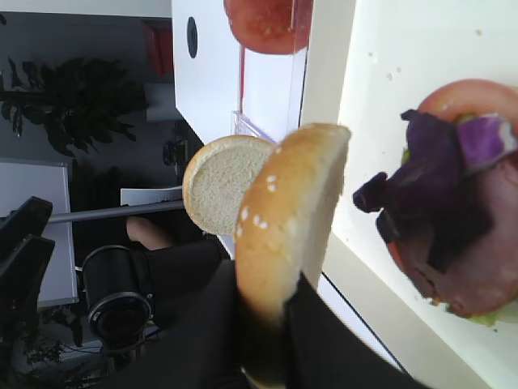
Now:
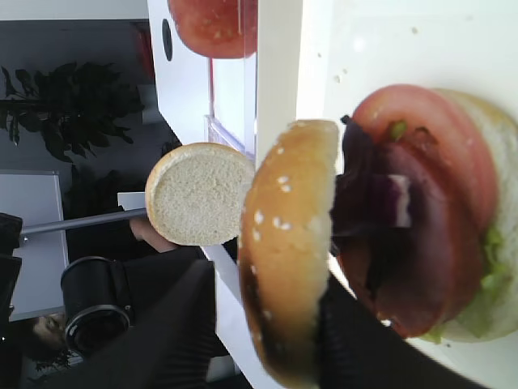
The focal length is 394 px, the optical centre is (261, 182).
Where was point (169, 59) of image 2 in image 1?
[193, 56]
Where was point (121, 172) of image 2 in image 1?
[122, 168]
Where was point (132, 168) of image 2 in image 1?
[133, 165]
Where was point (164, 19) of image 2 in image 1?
[190, 17]
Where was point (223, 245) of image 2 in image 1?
hidden
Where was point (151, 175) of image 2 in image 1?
[191, 164]
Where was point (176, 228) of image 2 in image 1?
[210, 217]
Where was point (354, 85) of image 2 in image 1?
[409, 82]
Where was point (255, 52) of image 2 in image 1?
[304, 48]
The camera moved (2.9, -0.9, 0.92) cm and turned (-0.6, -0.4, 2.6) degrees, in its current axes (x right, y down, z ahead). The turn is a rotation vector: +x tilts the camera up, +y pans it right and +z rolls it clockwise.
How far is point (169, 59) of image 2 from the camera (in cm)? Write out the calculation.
Same point in image 1: (193, 56)
Lens distortion: small
Corrected for the turn = (193, 56) rotated by (0.6, 0.4, -2.6) degrees = (190, 55)
Parallax in x = 190 - 169 = 21 px
Pixels from centre = 190 - 261 = -71 px
Depth = (focal length * move right - pixels from centre * move ahead) / parallax = (394 * 2.9 - (-71) * 0.92) / 21 = (1142.6 - (-65.32)) / 21 = 1207.92 / 21 = 57.5 cm
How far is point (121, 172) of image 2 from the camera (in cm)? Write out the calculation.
Same point in image 1: (122, 168)
Lens distortion: small
Corrected for the turn = (122, 168) rotated by (0.6, 0.4, -2.6) degrees = (124, 170)
Parallax in x = 124 - 121 = 3 px, too small to triangulate
Estimated depth ≈ 334.9 cm
